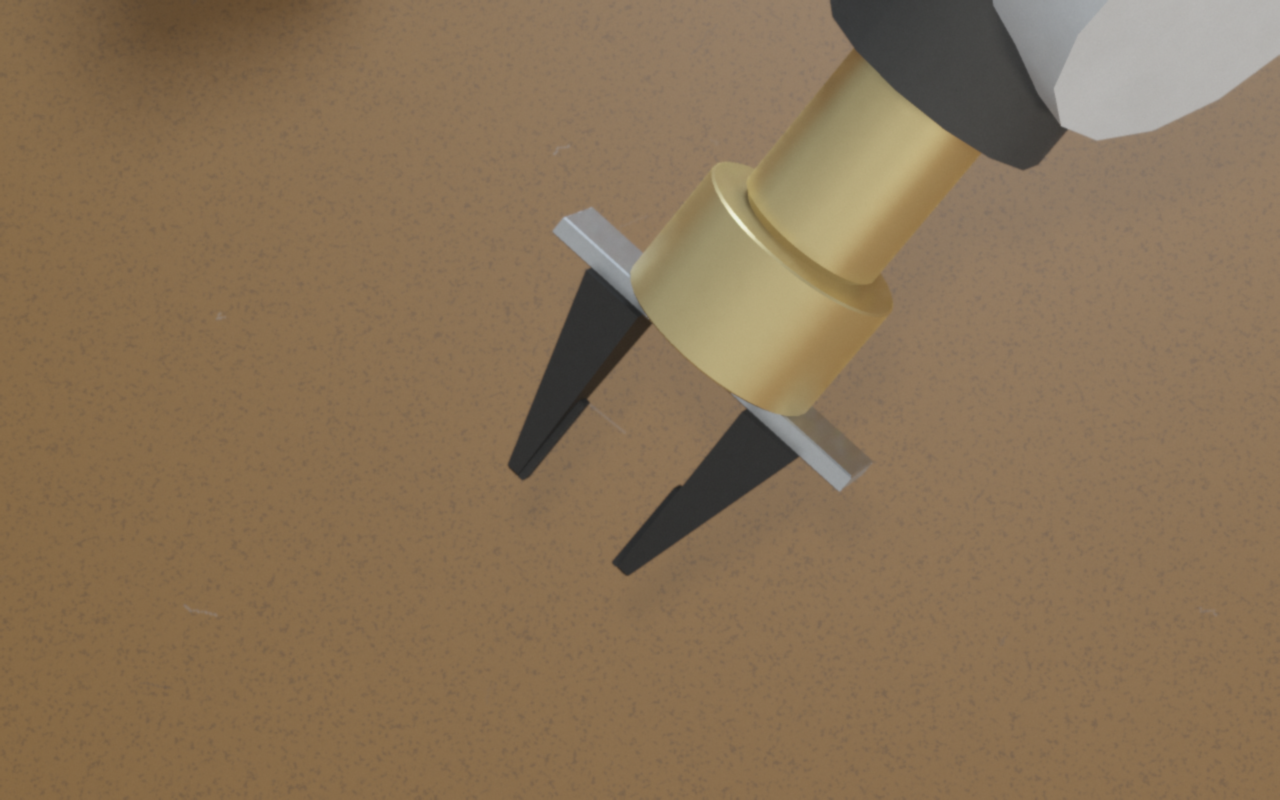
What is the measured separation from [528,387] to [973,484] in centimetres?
15.5

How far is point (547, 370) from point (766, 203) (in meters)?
0.084

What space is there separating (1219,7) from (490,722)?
0.379m

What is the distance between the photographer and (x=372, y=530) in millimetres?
1152

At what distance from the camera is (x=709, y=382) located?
1178 millimetres

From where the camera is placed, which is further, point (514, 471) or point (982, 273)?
point (982, 273)

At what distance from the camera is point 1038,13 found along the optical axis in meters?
0.850

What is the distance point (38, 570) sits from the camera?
1.147 m

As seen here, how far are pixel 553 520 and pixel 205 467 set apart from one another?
0.120m

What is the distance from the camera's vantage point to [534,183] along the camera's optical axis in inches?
47.93

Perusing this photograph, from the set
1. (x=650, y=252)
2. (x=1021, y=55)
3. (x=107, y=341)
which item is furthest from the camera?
(x=107, y=341)

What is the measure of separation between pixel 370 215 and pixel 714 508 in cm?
30.8

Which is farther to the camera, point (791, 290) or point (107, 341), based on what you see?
point (107, 341)

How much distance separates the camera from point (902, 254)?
120.1cm

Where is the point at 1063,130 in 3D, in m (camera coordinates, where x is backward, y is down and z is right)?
(-0.901, -0.071, 0.111)

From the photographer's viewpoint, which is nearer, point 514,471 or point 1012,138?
point 1012,138

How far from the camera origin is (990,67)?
2.858ft

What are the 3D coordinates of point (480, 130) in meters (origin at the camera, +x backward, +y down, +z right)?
(-1.228, -0.096, -0.057)

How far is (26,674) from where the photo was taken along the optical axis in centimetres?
112.9

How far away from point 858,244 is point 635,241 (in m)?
0.304

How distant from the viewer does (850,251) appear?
0.909 m

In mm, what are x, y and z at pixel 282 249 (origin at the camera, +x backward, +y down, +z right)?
(-1206, -53, -125)

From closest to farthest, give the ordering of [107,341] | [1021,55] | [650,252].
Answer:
[1021,55], [650,252], [107,341]
